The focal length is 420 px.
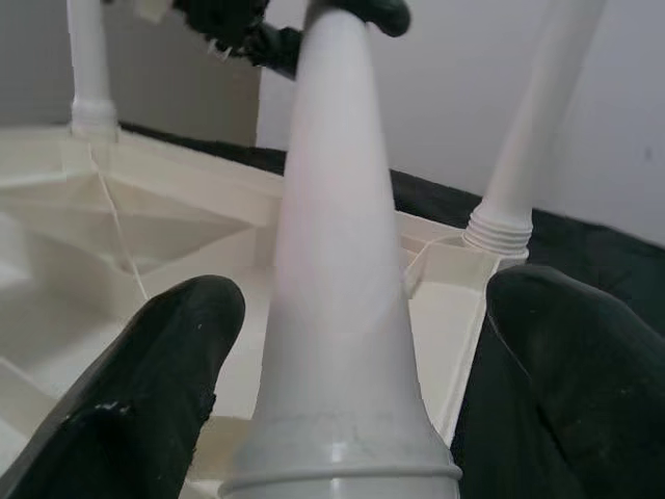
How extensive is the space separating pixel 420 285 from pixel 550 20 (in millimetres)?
194

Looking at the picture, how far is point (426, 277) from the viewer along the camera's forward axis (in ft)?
1.018

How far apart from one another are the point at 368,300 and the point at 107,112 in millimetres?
539

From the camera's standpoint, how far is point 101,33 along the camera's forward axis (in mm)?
492

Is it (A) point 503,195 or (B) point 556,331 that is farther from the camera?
(A) point 503,195

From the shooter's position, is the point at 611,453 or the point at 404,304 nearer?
the point at 611,453

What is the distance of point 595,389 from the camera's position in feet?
0.214

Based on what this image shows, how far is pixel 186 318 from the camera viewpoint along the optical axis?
0.075 meters

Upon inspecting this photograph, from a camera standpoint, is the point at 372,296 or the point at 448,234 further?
the point at 448,234

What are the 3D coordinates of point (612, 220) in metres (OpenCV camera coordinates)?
(0.340, -0.028, 0.500)

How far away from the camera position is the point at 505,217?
0.308 meters

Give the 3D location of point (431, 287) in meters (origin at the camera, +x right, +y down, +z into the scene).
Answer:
(0.072, 0.031, 0.301)

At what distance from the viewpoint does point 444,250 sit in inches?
12.29

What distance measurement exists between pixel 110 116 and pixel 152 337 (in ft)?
1.793

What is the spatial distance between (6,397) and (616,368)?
19.2cm

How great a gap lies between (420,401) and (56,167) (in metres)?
0.506

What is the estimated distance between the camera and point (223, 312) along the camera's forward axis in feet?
0.289

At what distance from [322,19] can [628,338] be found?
18.2cm

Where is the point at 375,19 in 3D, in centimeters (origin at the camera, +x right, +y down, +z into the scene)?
(2.1, -10.6, 19.6)

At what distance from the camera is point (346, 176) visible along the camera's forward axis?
128 mm

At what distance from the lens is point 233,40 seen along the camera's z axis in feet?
0.618

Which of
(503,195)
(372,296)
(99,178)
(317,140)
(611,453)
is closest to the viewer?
(611,453)

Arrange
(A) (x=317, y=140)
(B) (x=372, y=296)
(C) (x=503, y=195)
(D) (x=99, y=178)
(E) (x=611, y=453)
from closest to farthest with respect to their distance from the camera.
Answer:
(E) (x=611, y=453)
(B) (x=372, y=296)
(A) (x=317, y=140)
(C) (x=503, y=195)
(D) (x=99, y=178)
